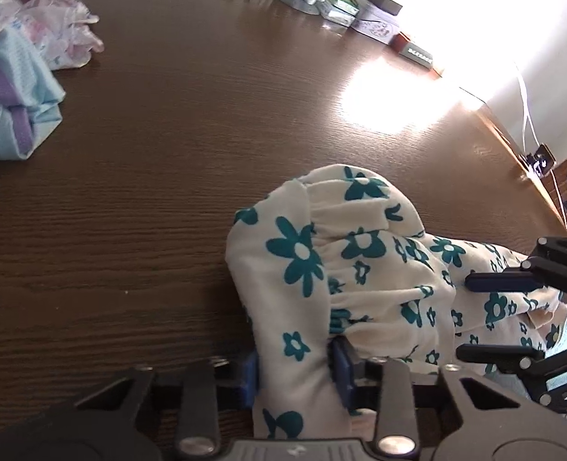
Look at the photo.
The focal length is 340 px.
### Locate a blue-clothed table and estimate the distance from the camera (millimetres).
Not in view.

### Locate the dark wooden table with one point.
column 137, row 208

